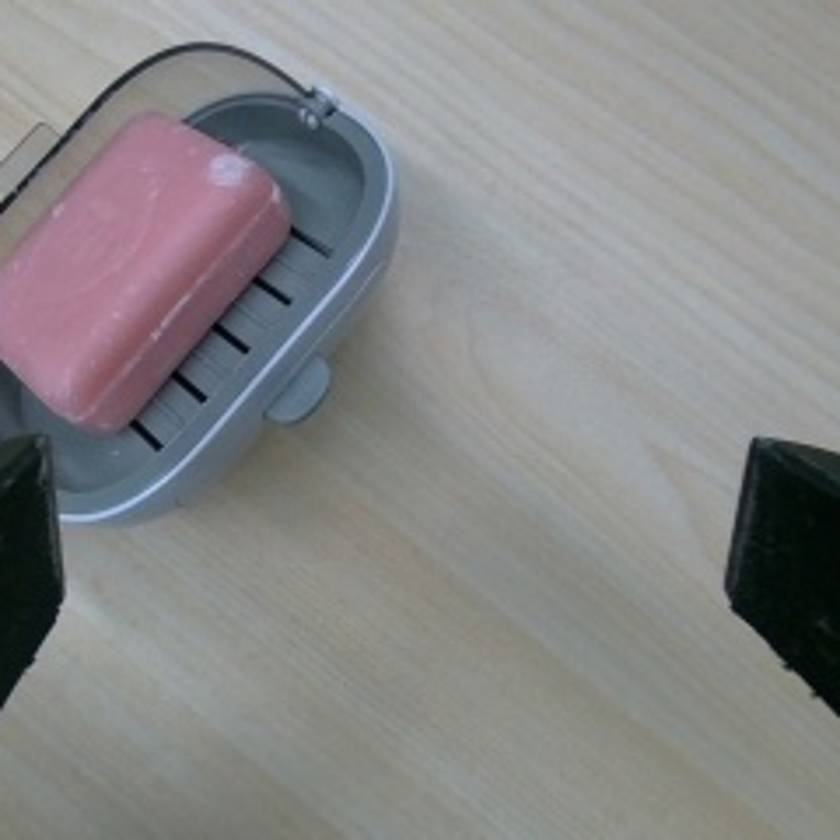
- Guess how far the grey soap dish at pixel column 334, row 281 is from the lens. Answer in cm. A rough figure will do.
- 18 centimetres
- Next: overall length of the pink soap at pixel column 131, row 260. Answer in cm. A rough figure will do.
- 7 centimetres
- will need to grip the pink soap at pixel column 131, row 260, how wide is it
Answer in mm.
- 49 millimetres
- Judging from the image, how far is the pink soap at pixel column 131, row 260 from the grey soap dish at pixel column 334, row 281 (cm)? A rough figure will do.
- 5 centimetres
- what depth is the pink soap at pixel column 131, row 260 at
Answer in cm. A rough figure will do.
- 18 centimetres
